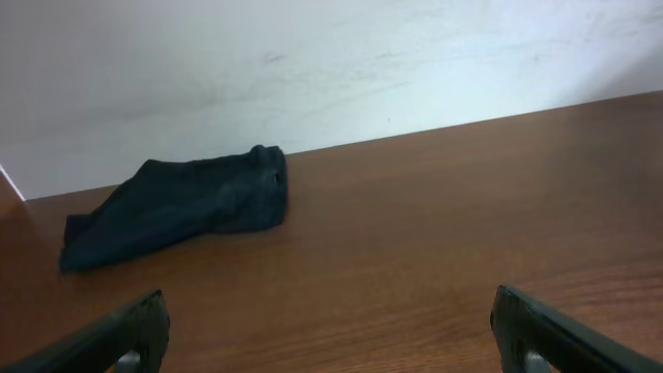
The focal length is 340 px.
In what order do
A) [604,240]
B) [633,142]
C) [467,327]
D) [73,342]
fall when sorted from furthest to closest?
[633,142] → [604,240] → [467,327] → [73,342]

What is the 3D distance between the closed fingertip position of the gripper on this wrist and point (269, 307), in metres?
0.251

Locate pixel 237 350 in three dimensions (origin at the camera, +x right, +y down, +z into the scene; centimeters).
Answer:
(-8.2, 14.1, 28.9)

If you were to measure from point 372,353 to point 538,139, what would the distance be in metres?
0.457

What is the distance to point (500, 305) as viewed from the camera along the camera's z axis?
92 mm

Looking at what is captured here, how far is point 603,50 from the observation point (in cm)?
58.6

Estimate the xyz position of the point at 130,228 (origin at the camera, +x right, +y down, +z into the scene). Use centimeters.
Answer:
(-26.9, 5.4, 44.2)

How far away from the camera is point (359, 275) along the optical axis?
0.343 metres

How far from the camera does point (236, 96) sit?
1.900 ft

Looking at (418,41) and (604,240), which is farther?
(418,41)

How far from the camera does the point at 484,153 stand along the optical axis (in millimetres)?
523

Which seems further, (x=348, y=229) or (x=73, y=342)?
(x=348, y=229)

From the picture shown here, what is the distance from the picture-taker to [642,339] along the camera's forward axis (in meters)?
0.245

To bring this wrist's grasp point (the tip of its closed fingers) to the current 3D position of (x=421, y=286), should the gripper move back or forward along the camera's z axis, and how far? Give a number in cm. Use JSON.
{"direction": "forward", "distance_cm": 22.4}

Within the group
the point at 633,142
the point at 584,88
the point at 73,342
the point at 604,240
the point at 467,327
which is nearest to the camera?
the point at 73,342

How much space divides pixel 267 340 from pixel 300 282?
6.9 centimetres

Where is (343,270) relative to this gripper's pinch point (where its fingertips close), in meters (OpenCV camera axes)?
(0.012, 0.054, 0.258)

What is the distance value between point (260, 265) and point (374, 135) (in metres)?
0.353

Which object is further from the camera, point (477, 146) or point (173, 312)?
point (477, 146)

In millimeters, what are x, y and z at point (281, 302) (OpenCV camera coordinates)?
(-51, 112, 329)

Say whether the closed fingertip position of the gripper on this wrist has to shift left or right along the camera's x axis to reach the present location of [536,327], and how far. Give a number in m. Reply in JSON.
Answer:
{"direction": "right", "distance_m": 0.047}

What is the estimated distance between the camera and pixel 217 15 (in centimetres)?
51.6

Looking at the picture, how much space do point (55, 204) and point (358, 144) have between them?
57.0cm

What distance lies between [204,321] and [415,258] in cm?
21.9

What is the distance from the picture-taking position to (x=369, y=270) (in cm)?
34.7

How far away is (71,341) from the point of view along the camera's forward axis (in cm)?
6.5

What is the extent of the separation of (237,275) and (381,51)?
41.9 cm
